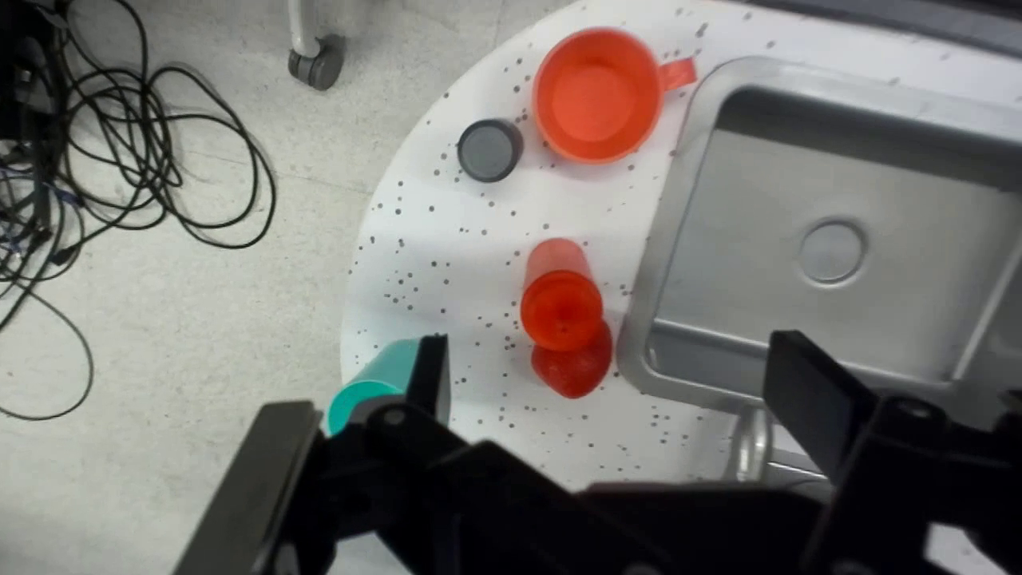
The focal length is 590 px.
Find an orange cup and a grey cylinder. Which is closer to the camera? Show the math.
Orange cup: at (600, 96), depth ≈ 29.6 cm
Grey cylinder: at (490, 149), depth ≈ 26.0 cm
Comparison: 26.0 < 29.6
Answer: grey cylinder
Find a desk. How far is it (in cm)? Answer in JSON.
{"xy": [470, 264], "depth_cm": 33.1}
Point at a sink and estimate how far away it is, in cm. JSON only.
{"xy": [743, 239], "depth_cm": 37.1}
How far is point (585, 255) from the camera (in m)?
0.324
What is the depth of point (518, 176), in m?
0.316
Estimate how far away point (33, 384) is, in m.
1.039
